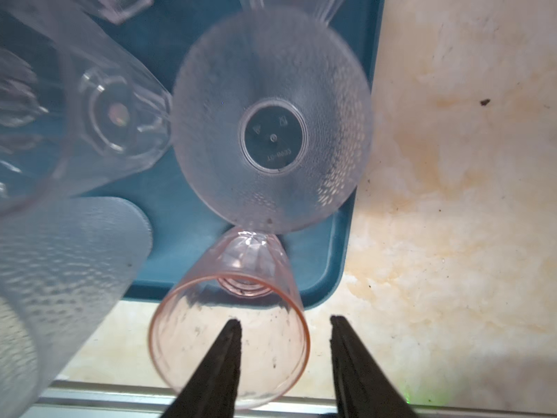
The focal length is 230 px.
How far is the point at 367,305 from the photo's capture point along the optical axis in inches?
7.87

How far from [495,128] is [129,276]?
0.274 metres

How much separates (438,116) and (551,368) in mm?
251

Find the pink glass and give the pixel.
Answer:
(265, 336)

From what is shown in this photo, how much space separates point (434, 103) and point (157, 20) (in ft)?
0.642

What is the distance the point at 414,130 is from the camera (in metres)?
0.170

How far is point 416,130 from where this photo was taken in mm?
170

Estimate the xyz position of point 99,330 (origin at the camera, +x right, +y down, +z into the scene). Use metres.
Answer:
(-0.152, 0.096, 0.203)

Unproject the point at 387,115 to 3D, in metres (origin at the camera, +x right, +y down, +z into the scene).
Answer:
(0.079, -0.064, 0.167)

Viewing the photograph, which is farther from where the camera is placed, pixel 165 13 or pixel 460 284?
pixel 460 284

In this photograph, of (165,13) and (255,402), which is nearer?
(255,402)

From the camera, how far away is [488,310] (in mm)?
202

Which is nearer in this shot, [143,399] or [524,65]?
[524,65]

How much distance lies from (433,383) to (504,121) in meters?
0.220

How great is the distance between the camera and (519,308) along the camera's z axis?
20.2 centimetres

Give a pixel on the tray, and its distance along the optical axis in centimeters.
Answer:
[179,246], 18.3 centimeters

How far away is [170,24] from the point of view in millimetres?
151

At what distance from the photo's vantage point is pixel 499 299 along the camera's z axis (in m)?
0.200

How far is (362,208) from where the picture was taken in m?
0.182
